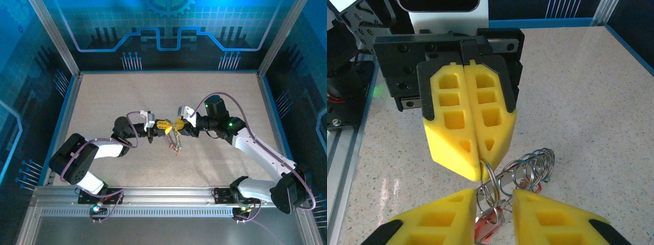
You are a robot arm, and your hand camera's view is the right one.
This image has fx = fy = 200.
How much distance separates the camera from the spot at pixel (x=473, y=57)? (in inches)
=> Close to 4.8 in.
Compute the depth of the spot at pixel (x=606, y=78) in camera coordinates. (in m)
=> 0.514 m or so.
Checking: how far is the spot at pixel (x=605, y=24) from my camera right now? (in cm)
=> About 73.0 cm from the camera.
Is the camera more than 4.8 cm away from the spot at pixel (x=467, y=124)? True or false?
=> True.
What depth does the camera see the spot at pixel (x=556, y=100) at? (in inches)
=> Maybe 17.9 in.
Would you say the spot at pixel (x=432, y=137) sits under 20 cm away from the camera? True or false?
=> True.
